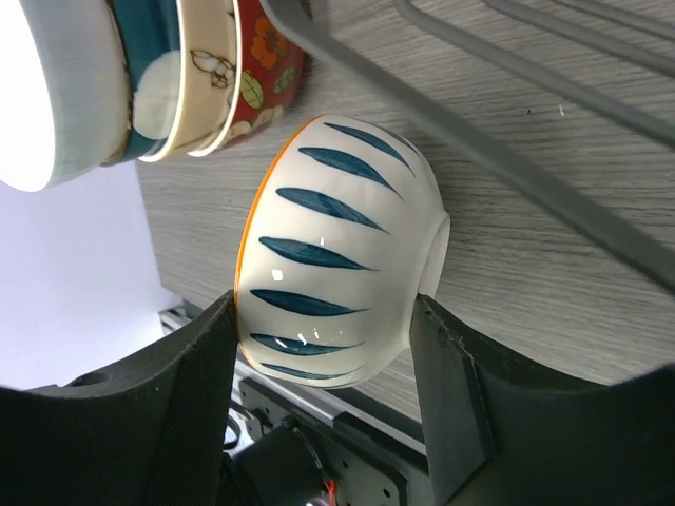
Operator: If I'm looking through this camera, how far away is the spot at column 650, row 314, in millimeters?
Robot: About 148 mm from the camera.
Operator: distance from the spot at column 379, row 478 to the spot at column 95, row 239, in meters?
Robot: Straight line: 0.413 m.
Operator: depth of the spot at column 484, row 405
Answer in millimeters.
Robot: 81 mm from the camera.
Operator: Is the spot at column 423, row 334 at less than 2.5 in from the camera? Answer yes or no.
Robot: no
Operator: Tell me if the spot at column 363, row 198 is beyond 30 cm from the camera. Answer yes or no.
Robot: no
